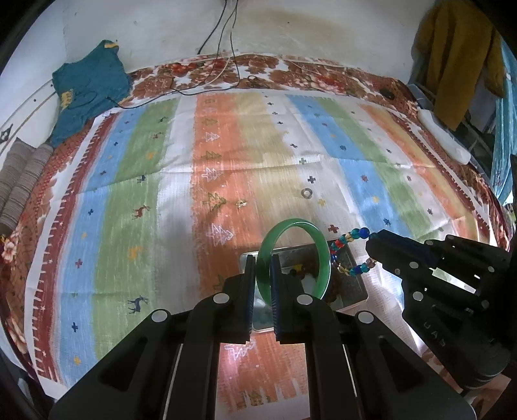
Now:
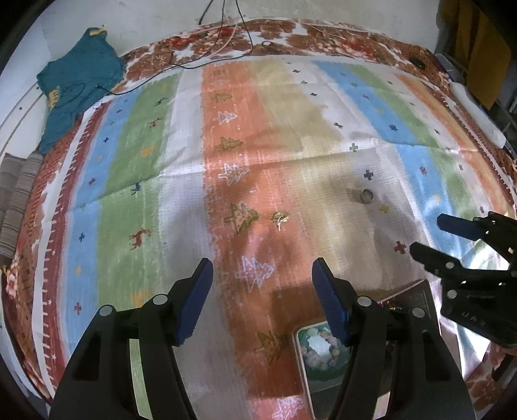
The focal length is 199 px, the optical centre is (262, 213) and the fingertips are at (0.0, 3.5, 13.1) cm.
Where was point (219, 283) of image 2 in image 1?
[194, 239]
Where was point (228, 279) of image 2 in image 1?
[201, 237]
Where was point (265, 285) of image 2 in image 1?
[226, 244]
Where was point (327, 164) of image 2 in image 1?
[279, 171]
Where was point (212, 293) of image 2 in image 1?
[188, 246]
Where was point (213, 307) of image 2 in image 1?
[187, 255]
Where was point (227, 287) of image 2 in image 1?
[199, 241]
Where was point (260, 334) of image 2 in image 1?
[219, 276]
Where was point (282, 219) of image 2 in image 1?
[242, 204]
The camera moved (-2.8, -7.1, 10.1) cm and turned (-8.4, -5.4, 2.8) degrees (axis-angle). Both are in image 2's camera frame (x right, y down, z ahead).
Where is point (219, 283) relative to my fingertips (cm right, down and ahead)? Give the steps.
Match in image 1: (194, 239)
Lens distortion: small
Corrected for the turn = (194, 239) rotated by (8.4, 5.4, -2.8) degrees = (215, 212)
Parallax in y = 212 - 283 = -71 px
Pixels from centre = 212 - 213 = -1 px
Depth = (focal length × move down - pixels from centre × move ahead) / parallax = (199 × (-7.1) - (-1) × 10.1) / (-71) = (-1412.9 - (-10.1)) / (-71) = -1402.8 / (-71) = 19.8 cm
Right of the camera ≈ -4.5 cm
Down from the camera ≈ 7.4 cm
From the fingertips = (right, down, depth) - fingertips = (-4.5, 7.4, 19.8) - (0.0, 3.5, 13.1) = (-4.5, 3.9, 6.7) cm
Between the fingers? no
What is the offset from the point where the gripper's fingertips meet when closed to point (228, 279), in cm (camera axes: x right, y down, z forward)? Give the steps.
Match in image 1: (201, 237)
Lens distortion: small
Corrected for the turn = (201, 237) rotated by (8.4, 5.4, -2.8) degrees = (222, 210)
Parallax in y = 210 - 279 = -69 px
Pixels from centre = 210 - 213 = -3 px
Depth = (focal length × move down - pixels from centre × move ahead) / parallax = (199 × (-7.1) - (-3) × 10.1) / (-69) = (-1412.9 - (-30.3)) / (-69) = -1382.6 / (-69) = 20.0 cm
Right of the camera ≈ -3.5 cm
Down from the camera ≈ 7.1 cm
From the fingertips = (right, down, depth) - fingertips = (-3.5, 7.1, 20.0) - (0.0, 3.5, 13.1) = (-3.5, 3.6, 6.9) cm
Between the fingers? no
